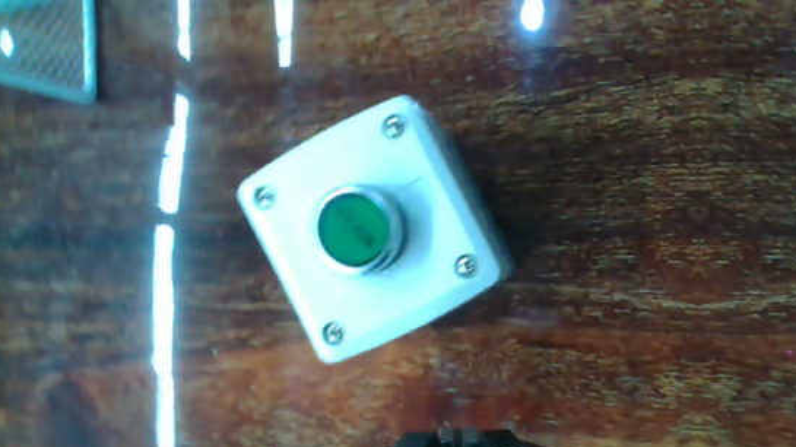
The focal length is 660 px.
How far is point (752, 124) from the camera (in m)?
0.270
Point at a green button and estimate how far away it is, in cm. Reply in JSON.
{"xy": [352, 218], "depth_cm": 20.9}
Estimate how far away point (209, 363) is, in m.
0.308
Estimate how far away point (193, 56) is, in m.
0.306
